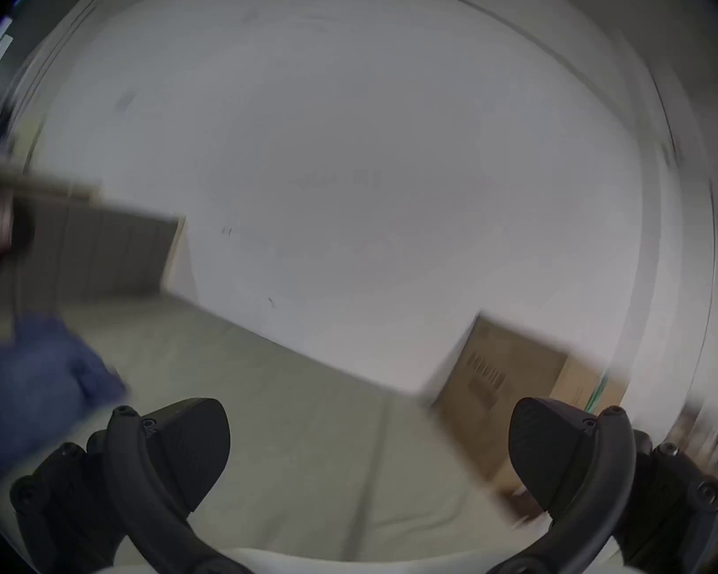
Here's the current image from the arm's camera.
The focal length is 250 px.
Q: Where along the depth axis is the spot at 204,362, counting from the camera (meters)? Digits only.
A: 0.671
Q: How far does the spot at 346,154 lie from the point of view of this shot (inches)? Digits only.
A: 41.3
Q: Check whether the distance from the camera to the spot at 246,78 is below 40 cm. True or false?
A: false
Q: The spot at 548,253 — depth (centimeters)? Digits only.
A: 112.5
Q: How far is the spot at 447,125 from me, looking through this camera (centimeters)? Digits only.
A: 105.4
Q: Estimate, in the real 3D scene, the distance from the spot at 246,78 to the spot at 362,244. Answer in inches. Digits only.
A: 45.6
